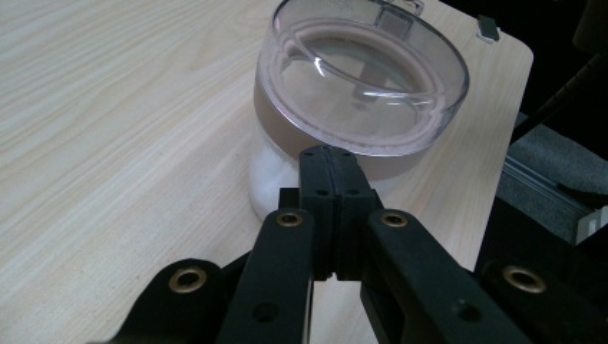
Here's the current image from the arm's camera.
Q1. In this picture, how far from the camera is pixel x=35, y=281? In m, please. Format: JSON
A1. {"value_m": 0.146}

Q2. closest to cam between pixel x=161, y=161 and pixel x=360, y=179? Format: JSON
A2. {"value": "pixel x=360, y=179"}

Q3. So how much further back is pixel x=144, y=178 than pixel x=30, y=258, then? In m, please. Format: JSON
A3. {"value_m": 0.034}

Q4. Report the depth value at pixel x=473, y=228. In m, please. Format: JSON
A4. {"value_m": 0.208}

Q5. What's the distance to pixel x=138, y=70 from the camera position? In m, please. Format: JSON
A5. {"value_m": 0.231}

